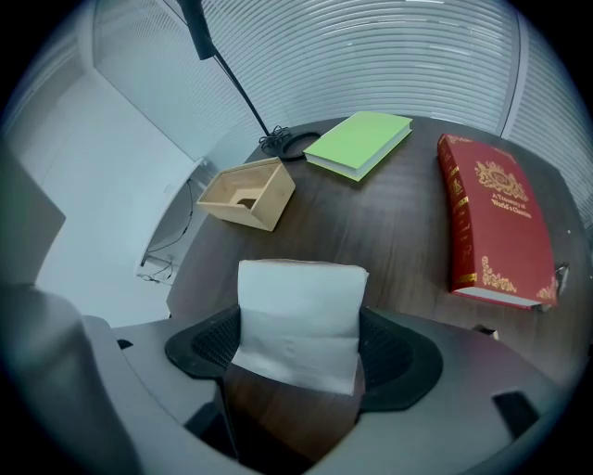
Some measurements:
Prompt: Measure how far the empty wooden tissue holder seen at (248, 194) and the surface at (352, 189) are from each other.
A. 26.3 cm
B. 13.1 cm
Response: A

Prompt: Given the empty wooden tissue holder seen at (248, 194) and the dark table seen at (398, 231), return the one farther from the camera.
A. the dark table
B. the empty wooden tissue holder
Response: B

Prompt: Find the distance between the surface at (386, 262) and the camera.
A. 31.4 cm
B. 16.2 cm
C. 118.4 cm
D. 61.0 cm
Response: B

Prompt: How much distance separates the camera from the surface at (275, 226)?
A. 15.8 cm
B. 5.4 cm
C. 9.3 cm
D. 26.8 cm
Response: D

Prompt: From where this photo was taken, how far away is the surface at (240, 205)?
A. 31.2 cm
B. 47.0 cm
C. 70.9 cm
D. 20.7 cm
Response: D

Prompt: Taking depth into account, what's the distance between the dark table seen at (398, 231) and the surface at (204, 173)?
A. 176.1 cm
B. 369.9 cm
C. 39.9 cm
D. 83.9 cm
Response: A

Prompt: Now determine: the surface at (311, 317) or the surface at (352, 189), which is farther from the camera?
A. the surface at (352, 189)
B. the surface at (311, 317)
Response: A

